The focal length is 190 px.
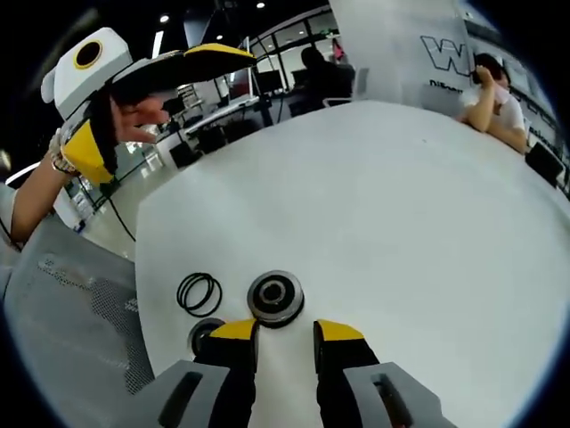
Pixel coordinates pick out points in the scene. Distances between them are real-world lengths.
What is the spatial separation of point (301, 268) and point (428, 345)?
0.418ft

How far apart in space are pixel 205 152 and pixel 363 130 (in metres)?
3.20

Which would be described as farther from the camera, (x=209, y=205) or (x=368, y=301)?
(x=209, y=205)

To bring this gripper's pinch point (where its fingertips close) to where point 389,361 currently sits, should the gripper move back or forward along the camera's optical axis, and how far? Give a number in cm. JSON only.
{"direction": "back", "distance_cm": 3.6}

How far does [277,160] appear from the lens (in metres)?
0.35

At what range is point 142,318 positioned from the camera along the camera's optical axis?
0.484 feet

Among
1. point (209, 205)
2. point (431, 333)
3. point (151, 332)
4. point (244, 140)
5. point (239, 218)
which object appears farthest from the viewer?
point (244, 140)

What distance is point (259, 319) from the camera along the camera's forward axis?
127mm

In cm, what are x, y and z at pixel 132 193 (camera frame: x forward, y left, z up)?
(283.9, 315.1, 67.8)

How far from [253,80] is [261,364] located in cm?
67.0

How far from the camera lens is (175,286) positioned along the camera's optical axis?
0.573ft

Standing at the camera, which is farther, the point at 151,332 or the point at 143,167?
the point at 143,167

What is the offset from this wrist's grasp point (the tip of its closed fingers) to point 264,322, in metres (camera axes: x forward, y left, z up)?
(0.001, 0.021, -0.008)

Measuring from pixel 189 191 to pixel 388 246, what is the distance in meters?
0.36

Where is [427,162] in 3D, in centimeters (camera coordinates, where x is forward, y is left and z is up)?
(24.9, -24.4, 11.3)

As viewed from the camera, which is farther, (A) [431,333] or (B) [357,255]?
(B) [357,255]

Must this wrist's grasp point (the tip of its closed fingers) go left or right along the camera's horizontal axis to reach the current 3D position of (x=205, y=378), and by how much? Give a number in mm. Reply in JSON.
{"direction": "left", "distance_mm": 34}

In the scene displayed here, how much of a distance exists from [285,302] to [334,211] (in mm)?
121

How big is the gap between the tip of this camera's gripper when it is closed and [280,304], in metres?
0.01

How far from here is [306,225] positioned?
0.660 feet

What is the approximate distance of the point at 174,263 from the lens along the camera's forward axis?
201 millimetres

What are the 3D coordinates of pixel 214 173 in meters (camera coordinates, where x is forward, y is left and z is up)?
(0.376, 0.158, 0.117)

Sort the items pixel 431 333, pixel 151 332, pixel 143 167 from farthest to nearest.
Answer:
1. pixel 143 167
2. pixel 151 332
3. pixel 431 333

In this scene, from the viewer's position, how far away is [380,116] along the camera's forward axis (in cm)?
50.1

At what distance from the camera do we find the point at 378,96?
170.1 centimetres

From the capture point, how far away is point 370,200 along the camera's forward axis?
0.21 m

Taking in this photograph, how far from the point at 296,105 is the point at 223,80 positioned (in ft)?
11.62
